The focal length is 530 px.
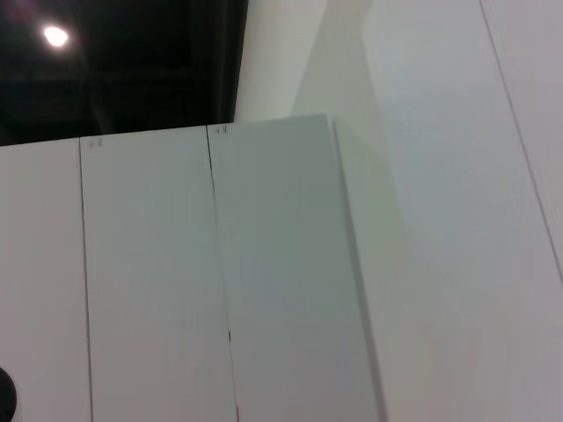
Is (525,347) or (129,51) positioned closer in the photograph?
(525,347)

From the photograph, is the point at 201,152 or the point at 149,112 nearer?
the point at 201,152

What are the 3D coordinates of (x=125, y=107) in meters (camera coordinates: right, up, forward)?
(-1.662, 1.078, 5.488)

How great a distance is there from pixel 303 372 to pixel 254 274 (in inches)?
10.32

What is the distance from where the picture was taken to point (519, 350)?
0.709 m

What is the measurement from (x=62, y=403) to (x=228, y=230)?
0.543m

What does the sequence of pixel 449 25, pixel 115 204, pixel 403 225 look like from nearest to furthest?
1. pixel 449 25
2. pixel 403 225
3. pixel 115 204

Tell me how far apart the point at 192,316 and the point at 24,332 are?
15.00 inches

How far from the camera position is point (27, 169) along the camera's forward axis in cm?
135.2

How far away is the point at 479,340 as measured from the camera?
31.67 inches

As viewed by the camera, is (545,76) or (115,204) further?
(115,204)

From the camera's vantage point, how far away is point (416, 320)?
3.359 ft

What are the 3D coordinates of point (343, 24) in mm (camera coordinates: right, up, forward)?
(135, 458, 1298)

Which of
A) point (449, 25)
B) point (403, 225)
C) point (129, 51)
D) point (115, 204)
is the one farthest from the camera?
point (129, 51)

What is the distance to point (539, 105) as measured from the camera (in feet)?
2.073

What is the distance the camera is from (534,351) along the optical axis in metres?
0.681

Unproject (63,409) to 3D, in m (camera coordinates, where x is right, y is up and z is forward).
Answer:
(-0.500, -0.440, 1.202)

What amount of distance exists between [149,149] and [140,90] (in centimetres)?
417.3

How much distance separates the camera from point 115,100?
5.378m

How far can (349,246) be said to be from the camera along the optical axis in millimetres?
1373

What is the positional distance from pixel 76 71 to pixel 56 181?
402.7 centimetres

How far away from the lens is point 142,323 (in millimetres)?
1272

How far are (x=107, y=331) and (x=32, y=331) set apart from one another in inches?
6.65
